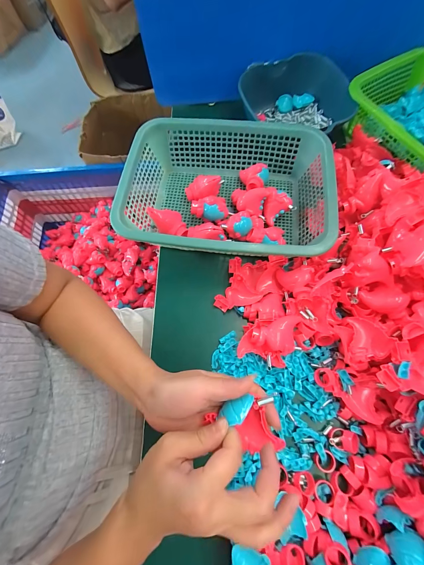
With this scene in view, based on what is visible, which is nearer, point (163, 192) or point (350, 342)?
point (350, 342)

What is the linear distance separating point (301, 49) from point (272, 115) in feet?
0.404

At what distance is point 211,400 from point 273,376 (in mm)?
158

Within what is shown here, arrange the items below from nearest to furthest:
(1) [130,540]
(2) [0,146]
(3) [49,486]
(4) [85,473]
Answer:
1. (1) [130,540]
2. (3) [49,486]
3. (4) [85,473]
4. (2) [0,146]

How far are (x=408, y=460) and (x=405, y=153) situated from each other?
1.630 ft

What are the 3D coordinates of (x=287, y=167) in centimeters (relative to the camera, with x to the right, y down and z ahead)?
(15.4, -23.3, 49.0)

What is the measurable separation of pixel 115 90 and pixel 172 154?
2.687 feet

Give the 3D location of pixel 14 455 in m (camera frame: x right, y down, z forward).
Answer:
(-0.182, 0.159, 0.222)

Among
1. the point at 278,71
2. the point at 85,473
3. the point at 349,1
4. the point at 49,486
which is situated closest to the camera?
the point at 49,486

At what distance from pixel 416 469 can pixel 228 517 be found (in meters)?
0.248

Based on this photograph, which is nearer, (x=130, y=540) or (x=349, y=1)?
(x=130, y=540)

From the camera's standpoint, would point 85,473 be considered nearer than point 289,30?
Yes

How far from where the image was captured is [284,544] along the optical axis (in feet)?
0.905

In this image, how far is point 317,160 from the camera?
0.434 metres

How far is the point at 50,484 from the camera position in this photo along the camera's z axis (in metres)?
0.265

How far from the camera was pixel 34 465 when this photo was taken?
267 mm

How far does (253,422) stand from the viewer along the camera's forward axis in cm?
25.4

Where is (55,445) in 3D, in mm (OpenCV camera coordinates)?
(-178, 186, 275)

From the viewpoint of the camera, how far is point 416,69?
1.752 ft

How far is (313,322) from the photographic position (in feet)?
1.181

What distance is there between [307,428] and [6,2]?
9.572 feet

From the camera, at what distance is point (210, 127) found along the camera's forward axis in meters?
0.449

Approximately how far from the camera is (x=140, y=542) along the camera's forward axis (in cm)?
20.2
